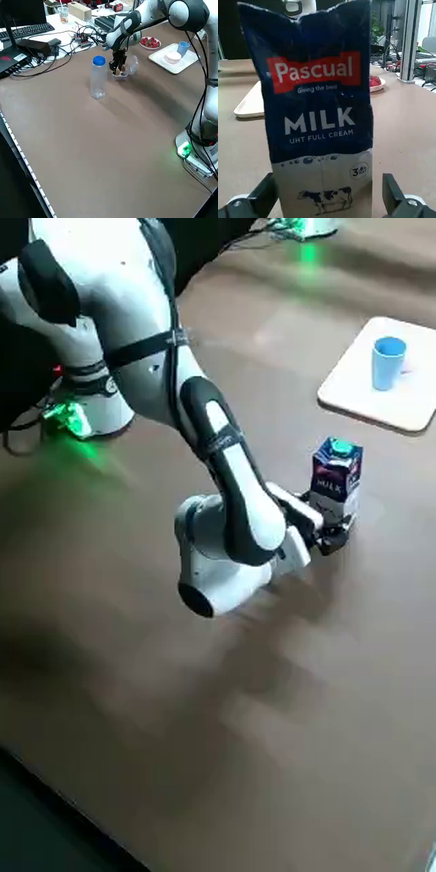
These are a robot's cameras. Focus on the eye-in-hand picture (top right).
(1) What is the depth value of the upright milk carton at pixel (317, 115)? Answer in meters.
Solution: 0.113 metres
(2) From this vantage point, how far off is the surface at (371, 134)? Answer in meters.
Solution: 0.122 metres
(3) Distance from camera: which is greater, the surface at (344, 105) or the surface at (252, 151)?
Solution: the surface at (252, 151)
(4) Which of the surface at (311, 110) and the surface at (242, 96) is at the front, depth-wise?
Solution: the surface at (311, 110)
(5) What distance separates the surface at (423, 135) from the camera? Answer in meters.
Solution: 0.336 metres
